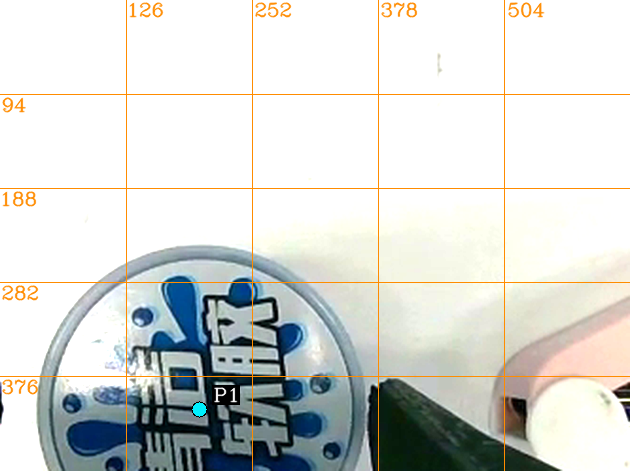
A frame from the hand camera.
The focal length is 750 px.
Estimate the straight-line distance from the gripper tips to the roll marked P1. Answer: ~8 mm
